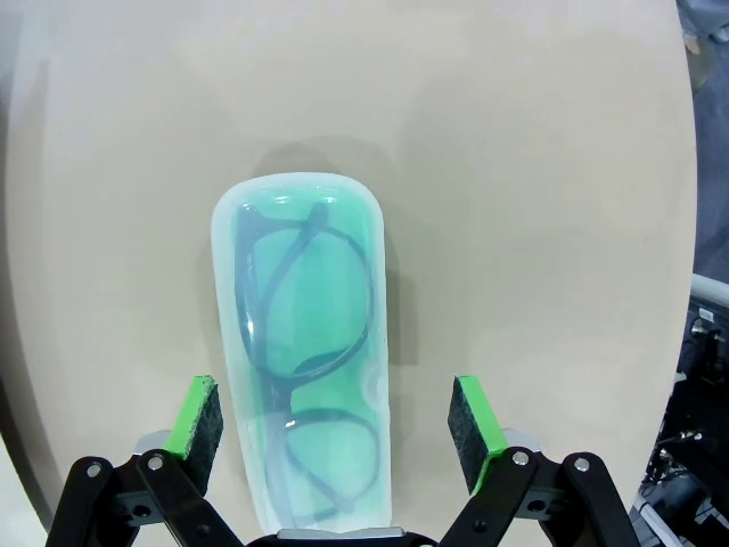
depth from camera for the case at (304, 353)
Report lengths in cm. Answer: 14.4
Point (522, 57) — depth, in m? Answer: 0.150
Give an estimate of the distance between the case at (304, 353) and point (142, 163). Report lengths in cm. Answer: 10.4
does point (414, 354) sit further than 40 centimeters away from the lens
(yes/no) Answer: No
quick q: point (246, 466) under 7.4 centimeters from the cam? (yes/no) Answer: No
